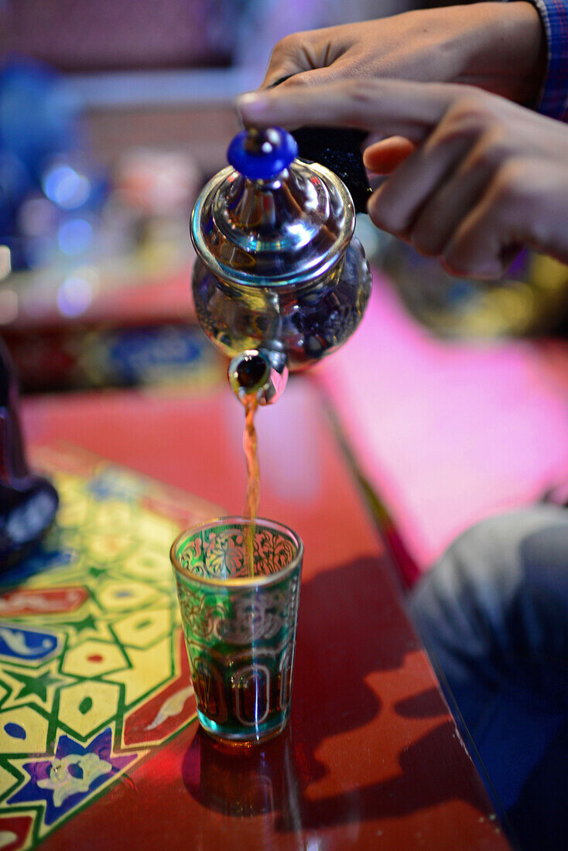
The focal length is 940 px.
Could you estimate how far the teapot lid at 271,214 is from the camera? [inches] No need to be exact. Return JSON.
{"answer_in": 17}
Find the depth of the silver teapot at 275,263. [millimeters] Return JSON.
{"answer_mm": 428}
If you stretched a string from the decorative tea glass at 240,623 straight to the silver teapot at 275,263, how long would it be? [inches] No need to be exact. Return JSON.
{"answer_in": 6}
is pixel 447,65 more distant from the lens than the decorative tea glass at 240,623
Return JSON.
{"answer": true}
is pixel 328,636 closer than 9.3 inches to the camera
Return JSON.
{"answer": false}
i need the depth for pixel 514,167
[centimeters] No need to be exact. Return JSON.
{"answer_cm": 39}
